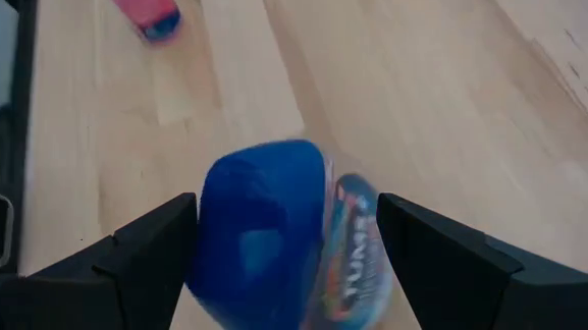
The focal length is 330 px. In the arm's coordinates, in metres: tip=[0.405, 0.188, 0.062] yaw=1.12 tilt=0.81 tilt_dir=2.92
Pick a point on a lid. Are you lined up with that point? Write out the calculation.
Lid: at (241, 217)
Spot straight below the gripper: (291, 204)
Error right in the picture: about -0.012 m
Error up in the picture: about -0.008 m
Picture right, in the arm's axes = (cos(yaw), sin(yaw)) = (cos(1.12), sin(1.12)) = (0.436, 0.900)
Picture up, in the arm's axes = (-sin(yaw), cos(yaw)) = (-0.900, 0.436)
Move = error right * picture right + error up * picture up = -0.012 * (0.436, 0.900) + (-0.008) * (-0.900, 0.436) = (0.002, -0.014) m
Target = tip + move = (0.405, 0.188) + (0.002, -0.014) = (0.407, 0.174) m
Distance to move = sqrt(0.002^2 + (-0.014)^2) = 0.014 m
Lined up (within 0.02 m)? 0.014 < 0.02, so yes
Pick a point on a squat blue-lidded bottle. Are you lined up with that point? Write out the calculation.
Squat blue-lidded bottle: at (272, 233)
Spot straight below the gripper: (291, 204)
Error right in the picture: about -0.003 m
Error up in the picture: about -0.012 m
Picture right, in the arm's axes = (cos(yaw), sin(yaw)) = (cos(1.12), sin(1.12)) = (0.436, 0.900)
Picture up, in the arm's axes = (-sin(yaw), cos(yaw)) = (-0.900, 0.436)
Move = error right * picture right + error up * picture up = -0.003 * (0.436, 0.900) + (-0.012) * (-0.900, 0.436) = (0.009, -0.008) m
Target = tip + move = (0.405, 0.188) + (0.009, -0.008) = (0.414, 0.180) m
Distance to move = sqrt(0.009^2 + (-0.008)^2) = 0.012 m
Lined up (within 0.02 m)? 0.012 < 0.02, so yes
